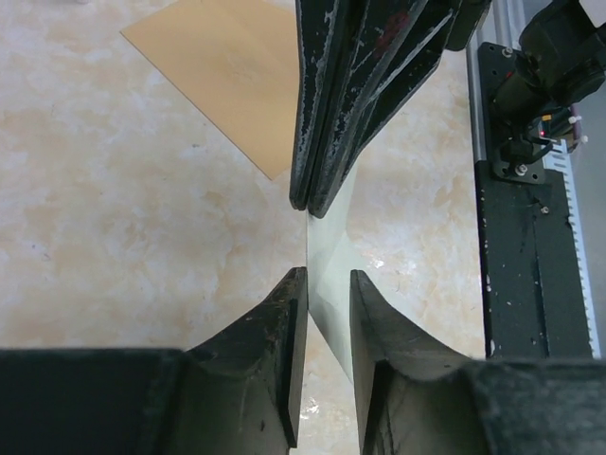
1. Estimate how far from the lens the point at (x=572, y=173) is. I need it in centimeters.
48.2 centimeters.
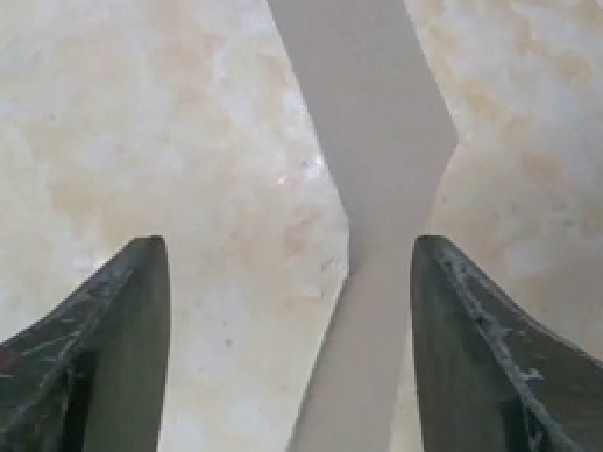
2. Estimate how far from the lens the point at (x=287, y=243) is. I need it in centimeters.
38.4 centimeters.
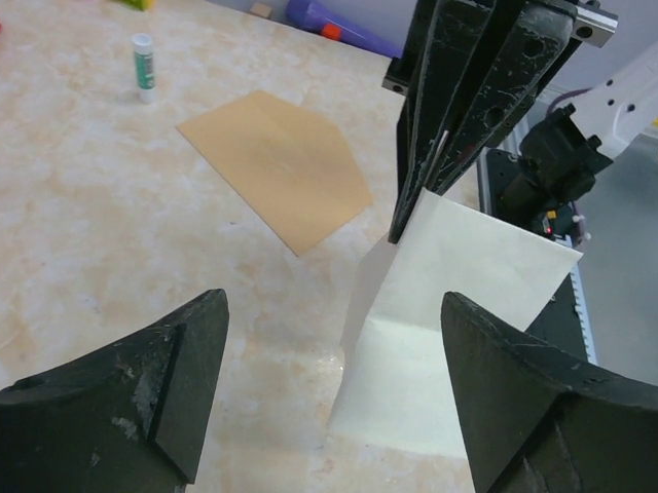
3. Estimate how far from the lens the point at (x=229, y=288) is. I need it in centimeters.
44.4 centimeters.
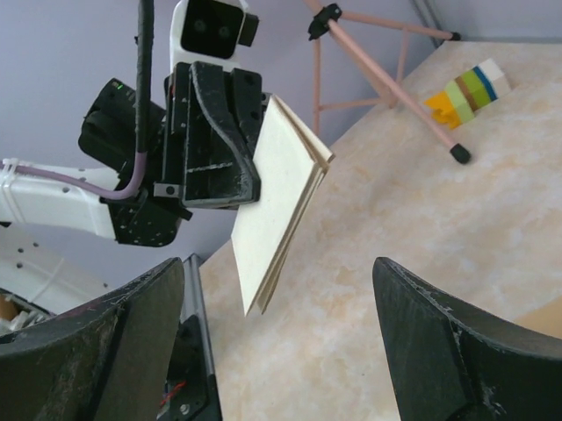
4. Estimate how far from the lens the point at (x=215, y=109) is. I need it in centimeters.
24.7 centimeters.
